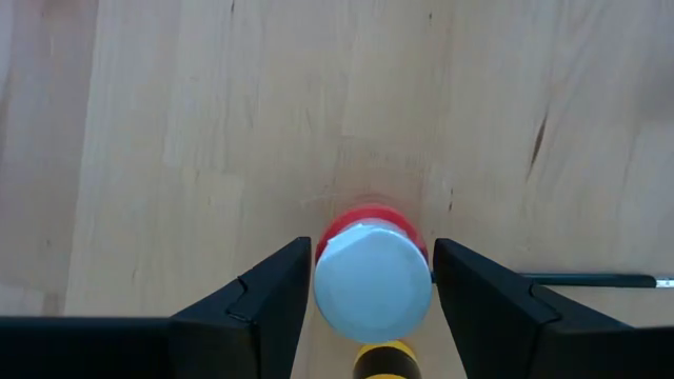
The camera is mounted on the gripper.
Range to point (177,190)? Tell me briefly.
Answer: Point (177,190) has a depth from the camera of 0.182 metres.
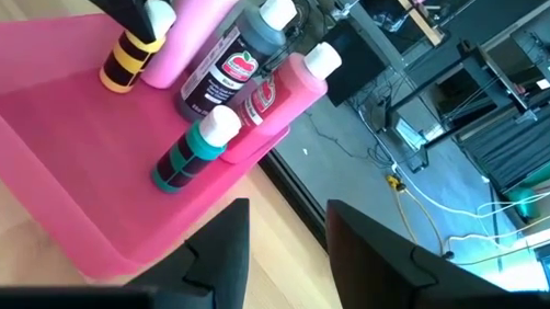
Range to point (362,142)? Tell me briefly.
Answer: Point (362,142) has a depth from the camera of 2.791 metres.
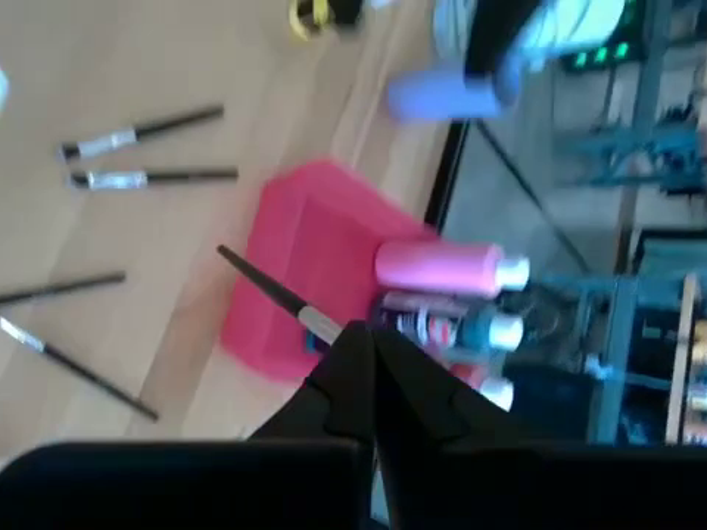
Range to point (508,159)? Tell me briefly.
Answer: Point (508,159) has a depth from the camera of 2.836 metres.
